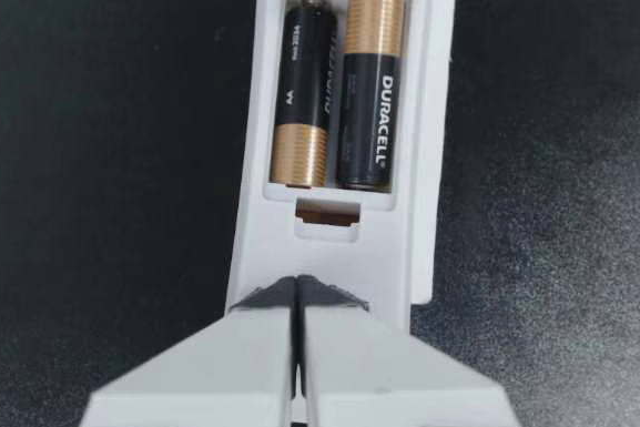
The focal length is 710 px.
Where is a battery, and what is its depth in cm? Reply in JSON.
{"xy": [303, 105], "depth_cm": 17.4}
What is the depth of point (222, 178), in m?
0.203
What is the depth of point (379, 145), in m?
0.175
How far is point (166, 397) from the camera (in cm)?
6.7
